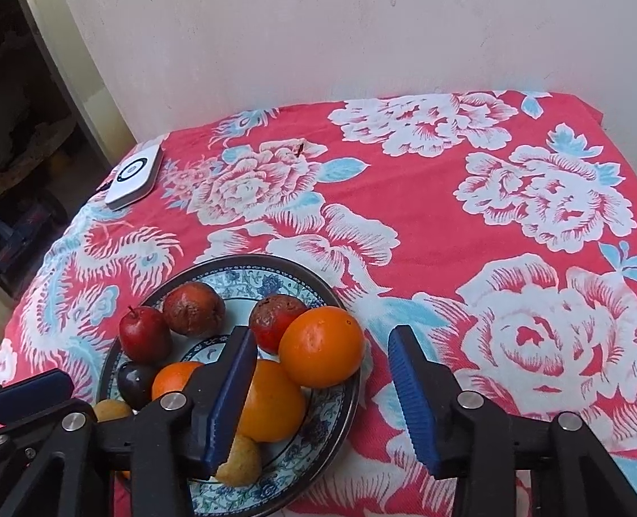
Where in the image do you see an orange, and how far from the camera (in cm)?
[322,346], 12.4 cm

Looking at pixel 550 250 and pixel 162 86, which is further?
pixel 162 86

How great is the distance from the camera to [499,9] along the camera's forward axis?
0.226 m

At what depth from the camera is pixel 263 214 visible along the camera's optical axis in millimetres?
251

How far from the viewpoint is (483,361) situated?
139mm

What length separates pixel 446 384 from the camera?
0.285 feet

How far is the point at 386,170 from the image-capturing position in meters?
0.248

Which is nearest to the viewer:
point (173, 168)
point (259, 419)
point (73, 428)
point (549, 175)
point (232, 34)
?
point (73, 428)

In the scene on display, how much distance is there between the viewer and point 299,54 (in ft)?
1.011

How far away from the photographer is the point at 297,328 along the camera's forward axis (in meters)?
0.130

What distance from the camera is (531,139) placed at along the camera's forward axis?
0.769ft

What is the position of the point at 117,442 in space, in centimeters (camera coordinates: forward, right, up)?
(6.2, -4.6, -4.3)

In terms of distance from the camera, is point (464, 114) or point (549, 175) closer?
point (549, 175)

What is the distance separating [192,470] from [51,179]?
3.009 metres

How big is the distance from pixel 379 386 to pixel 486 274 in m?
0.081

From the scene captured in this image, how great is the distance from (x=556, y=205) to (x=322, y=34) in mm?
258

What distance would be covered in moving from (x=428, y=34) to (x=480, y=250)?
222 mm

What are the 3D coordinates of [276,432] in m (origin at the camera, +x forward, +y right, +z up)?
(0.123, -0.017, -0.068)
